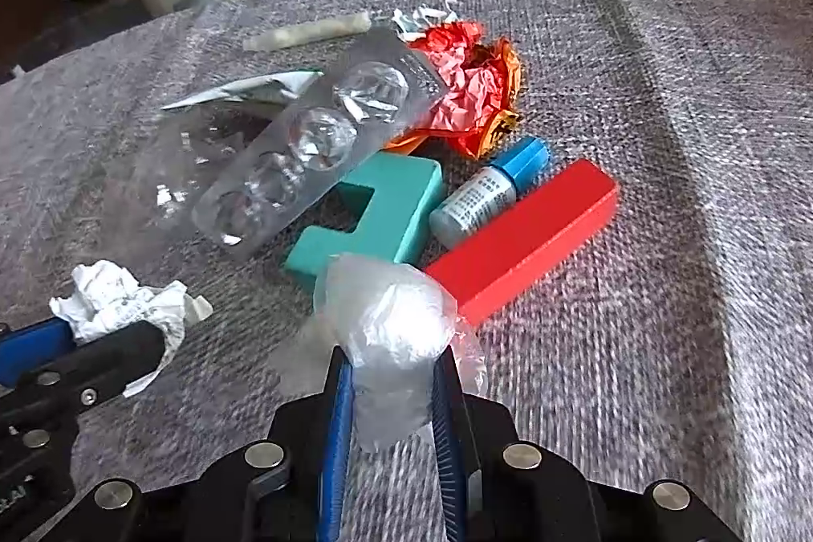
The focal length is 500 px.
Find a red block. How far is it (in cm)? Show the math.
Pixel: (529, 237)
Opposite edges: (507, 209), (552, 270)
Apparent size = √((552 − 507)² + (270 − 209)²) = 76 px
True size ≈ 2.6 cm
Distance = focal length × true size ÷ apparent size = 500 × 2.6 ÷ 76 = 17.1 cm
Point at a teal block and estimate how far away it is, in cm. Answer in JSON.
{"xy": [380, 213], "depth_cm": 17.9}
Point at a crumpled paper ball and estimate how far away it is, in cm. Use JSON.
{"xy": [119, 297], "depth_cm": 15.1}
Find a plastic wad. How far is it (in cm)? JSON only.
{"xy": [396, 333], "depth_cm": 11.4}
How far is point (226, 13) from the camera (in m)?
0.353
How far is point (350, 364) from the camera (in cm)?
11.2
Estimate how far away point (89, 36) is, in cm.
43.9
